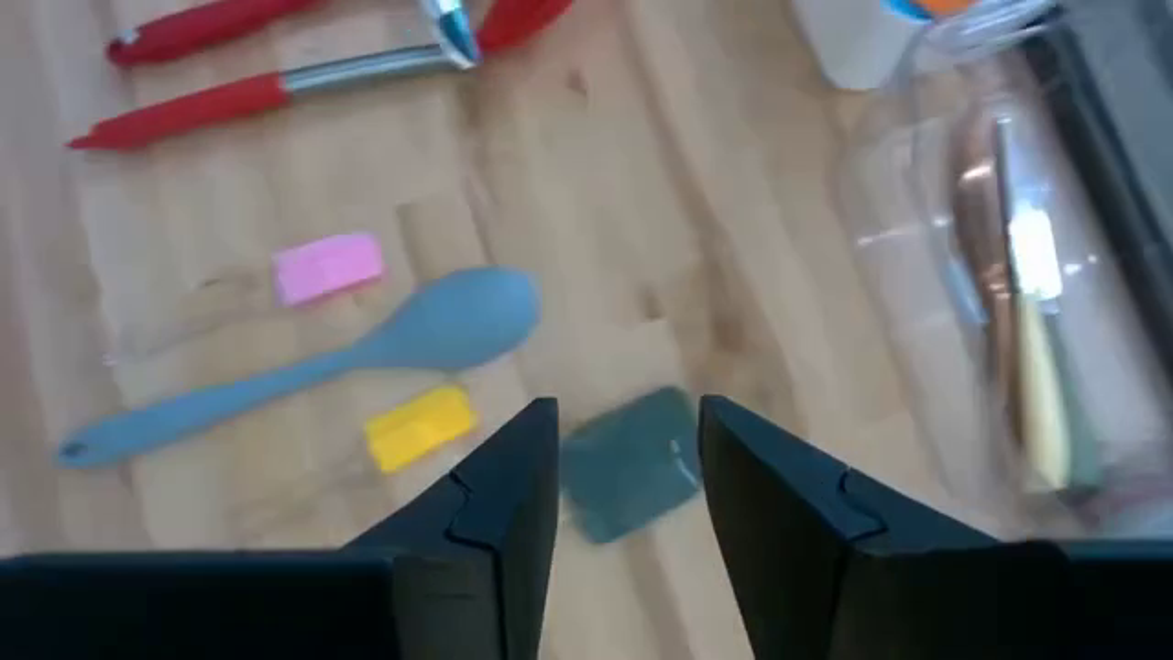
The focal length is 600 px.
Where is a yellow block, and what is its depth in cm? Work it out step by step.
Pixel: (418, 426)
Edge pixels: (369, 452), (467, 403)
Apparent size = √((467 - 369)² + (452 - 403)²) = 110 px
True size ≈ 6.0 cm
Depth = focal length × true size / apparent size = 600 × 6.0 / 110 = 32.7 cm
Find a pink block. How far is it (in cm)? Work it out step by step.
Pixel: (332, 266)
Edge pixels: (276, 283), (380, 247)
Apparent size = √((380 - 276)² + (283 - 247)²) = 110 px
True size ≈ 6.2 cm
Depth = focal length × true size / apparent size = 600 × 6.2 / 110 = 33.8 cm
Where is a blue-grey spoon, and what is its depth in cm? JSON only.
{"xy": [314, 373], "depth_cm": 33.5}
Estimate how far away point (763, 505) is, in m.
0.079
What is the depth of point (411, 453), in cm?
32.8
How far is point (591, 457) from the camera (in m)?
0.328
